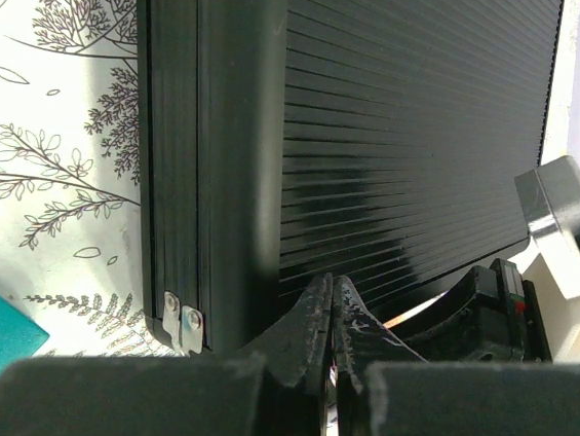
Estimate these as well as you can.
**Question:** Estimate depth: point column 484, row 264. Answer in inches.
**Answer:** roughly 10.4 inches

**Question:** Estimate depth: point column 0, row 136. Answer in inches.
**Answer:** roughly 5.5 inches

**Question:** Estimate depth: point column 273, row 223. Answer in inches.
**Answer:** roughly 5.2 inches

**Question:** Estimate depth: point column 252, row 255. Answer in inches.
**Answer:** roughly 5.1 inches

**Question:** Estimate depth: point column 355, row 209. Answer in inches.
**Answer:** roughly 6.2 inches

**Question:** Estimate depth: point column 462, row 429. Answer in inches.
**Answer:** roughly 1.2 inches

